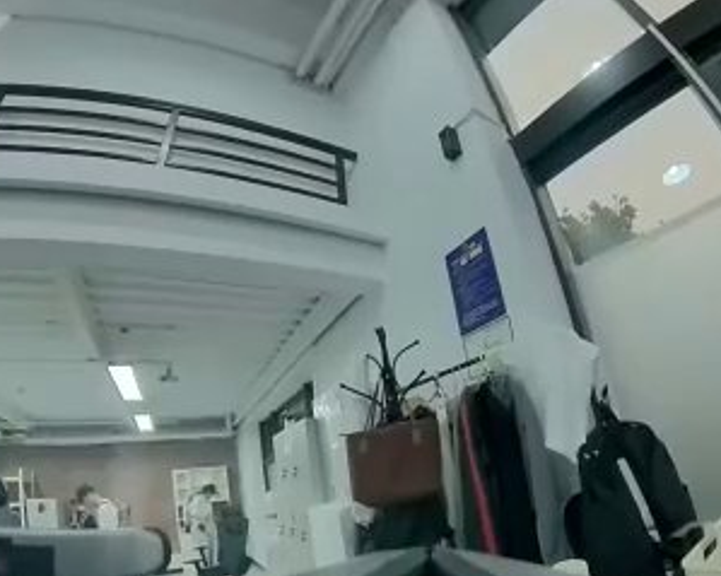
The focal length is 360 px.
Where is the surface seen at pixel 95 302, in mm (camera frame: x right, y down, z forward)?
(-2070, 24, 2647)

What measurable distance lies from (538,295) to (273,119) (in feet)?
8.555

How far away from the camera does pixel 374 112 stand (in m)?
2.998

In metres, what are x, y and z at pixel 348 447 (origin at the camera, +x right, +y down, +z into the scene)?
(-0.058, 0.578, 1.258)

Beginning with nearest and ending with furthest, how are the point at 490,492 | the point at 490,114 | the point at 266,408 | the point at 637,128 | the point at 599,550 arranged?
the point at 599,550, the point at 490,492, the point at 637,128, the point at 490,114, the point at 266,408

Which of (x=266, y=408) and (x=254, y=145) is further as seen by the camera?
(x=266, y=408)

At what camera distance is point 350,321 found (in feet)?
9.222

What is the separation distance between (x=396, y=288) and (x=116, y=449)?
4.973 metres

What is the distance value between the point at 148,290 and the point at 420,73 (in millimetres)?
2486

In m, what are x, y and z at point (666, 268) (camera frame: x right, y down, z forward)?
(1.214, -0.142, 1.179)

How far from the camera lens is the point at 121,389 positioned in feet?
11.001

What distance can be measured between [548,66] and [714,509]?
94.18 inches

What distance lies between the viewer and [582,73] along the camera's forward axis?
1.661m

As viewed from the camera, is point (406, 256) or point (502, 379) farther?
point (406, 256)

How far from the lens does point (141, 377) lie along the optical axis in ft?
10.607

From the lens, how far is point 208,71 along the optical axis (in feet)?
9.758

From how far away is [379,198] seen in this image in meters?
2.653

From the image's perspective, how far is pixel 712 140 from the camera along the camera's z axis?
107.1 centimetres

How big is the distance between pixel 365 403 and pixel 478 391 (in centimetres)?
45.7

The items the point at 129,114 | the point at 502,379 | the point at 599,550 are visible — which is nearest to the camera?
the point at 599,550

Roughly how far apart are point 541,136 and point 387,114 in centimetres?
137.7

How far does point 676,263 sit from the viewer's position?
1146mm

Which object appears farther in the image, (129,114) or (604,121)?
(129,114)
